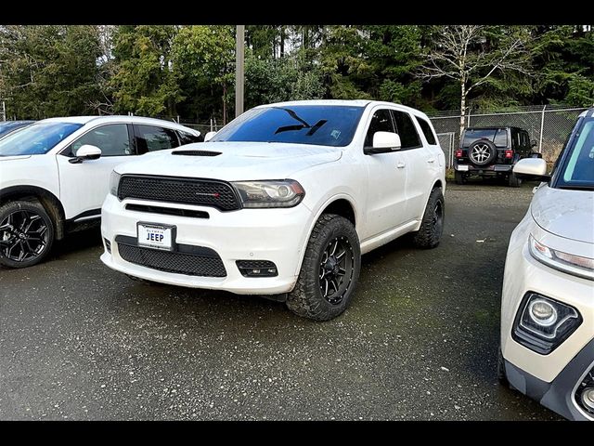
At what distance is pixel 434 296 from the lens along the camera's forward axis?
3.90m

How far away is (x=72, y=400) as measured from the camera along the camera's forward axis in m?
2.36

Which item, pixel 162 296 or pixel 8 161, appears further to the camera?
pixel 8 161

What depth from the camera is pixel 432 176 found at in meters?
5.25

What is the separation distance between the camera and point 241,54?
9.92m

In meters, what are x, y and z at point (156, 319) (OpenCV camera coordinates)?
(-1.08, 0.74, 3.35)

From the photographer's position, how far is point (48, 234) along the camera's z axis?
475 cm

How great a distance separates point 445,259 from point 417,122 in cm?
169

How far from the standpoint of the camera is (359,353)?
2885 mm

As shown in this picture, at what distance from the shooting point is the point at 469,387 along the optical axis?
250 centimetres

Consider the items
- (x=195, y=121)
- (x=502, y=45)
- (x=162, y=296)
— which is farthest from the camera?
(x=195, y=121)

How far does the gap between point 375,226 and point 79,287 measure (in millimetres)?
2781

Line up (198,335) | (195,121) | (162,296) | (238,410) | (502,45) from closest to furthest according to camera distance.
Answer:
(238,410) < (198,335) < (162,296) < (502,45) < (195,121)

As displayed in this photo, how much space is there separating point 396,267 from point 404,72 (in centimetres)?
2040

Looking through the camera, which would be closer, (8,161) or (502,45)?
(8,161)

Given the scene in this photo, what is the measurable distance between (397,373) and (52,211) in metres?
4.09

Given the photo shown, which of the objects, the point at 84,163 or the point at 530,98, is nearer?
the point at 84,163

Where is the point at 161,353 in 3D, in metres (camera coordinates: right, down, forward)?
(-0.89, 0.85, 2.86)

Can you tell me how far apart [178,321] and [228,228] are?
1.01 metres

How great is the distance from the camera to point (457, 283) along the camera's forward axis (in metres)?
4.25

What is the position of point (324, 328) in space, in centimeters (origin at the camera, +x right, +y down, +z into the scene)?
(20, 78, 322)

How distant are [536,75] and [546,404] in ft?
73.6

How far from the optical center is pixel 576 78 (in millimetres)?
19375
